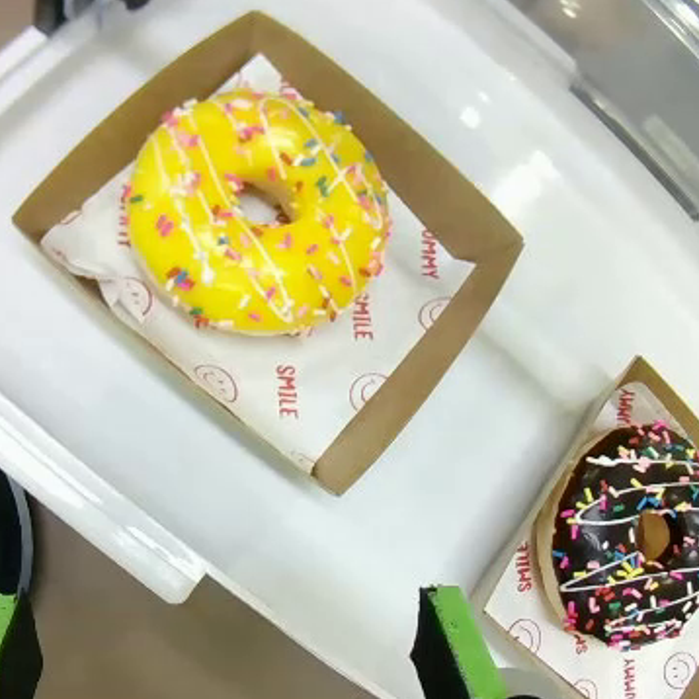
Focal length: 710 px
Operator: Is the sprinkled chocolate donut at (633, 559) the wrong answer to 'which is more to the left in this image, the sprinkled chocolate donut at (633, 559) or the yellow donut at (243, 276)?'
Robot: Yes.
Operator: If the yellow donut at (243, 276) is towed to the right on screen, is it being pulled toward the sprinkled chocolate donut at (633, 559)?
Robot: Yes.
